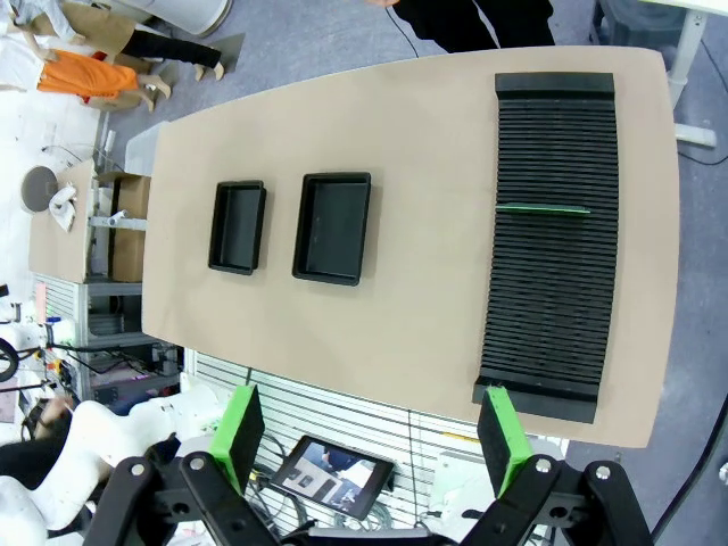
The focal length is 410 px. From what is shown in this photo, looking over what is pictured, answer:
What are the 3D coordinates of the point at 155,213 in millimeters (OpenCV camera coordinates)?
(-571, -197, 1008)

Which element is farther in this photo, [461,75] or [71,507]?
[71,507]

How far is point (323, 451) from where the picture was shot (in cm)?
87.0

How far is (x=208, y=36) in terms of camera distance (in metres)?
2.251

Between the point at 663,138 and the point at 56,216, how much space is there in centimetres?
242.8

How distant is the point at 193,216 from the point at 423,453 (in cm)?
74.8

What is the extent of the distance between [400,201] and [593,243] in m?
0.309

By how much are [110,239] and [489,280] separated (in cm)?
218.6

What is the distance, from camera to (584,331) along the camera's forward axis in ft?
1.626

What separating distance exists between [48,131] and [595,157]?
12.226 feet

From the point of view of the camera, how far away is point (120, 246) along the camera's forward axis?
1981 mm

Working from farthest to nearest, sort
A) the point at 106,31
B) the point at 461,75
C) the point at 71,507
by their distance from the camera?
the point at 106,31, the point at 71,507, the point at 461,75

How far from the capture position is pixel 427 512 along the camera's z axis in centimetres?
75.0

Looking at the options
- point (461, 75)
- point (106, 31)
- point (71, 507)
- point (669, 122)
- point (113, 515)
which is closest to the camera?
point (113, 515)

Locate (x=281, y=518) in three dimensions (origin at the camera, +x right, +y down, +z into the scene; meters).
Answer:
(-0.221, 0.631, 0.962)

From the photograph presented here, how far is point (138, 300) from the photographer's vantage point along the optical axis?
2.225 meters

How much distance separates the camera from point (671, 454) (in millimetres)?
1081

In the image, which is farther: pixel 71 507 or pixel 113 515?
pixel 71 507

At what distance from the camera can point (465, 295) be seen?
0.603 m

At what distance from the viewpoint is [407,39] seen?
1557mm

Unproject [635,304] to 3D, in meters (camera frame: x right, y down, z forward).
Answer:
(0.376, 0.027, 0.475)

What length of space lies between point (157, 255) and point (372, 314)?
0.661 meters
